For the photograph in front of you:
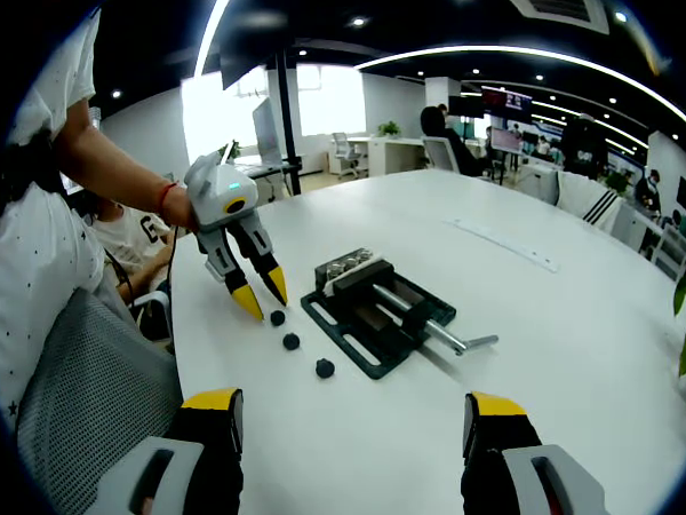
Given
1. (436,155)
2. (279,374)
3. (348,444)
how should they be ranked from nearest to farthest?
(348,444), (279,374), (436,155)

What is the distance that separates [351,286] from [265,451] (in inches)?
7.59

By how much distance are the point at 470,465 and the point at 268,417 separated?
17.6 centimetres

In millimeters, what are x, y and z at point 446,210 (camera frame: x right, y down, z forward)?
(263, -125, 574)

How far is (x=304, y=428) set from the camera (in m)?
0.169

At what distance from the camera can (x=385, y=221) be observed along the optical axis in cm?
53.1

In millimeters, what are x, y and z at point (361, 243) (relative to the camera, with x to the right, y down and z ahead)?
(35, -27, 451)

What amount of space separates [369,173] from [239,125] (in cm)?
217.7

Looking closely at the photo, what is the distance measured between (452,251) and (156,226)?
1020 millimetres

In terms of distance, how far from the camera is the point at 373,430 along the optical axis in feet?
0.536

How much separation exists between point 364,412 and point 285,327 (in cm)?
14.2

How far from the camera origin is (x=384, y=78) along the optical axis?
151.70 inches

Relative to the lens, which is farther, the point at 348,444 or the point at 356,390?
the point at 356,390

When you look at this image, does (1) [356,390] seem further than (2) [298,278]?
No

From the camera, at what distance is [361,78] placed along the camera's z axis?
3.663 metres

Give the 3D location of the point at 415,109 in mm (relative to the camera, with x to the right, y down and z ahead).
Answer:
(1565, -3290, 4465)

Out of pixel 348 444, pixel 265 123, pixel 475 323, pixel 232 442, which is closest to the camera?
pixel 232 442

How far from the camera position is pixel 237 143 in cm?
256.9

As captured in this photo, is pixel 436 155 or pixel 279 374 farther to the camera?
pixel 436 155

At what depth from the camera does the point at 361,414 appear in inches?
6.99

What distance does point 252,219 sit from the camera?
0.305 meters

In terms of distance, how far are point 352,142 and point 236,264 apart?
12.816ft

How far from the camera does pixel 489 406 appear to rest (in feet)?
0.348
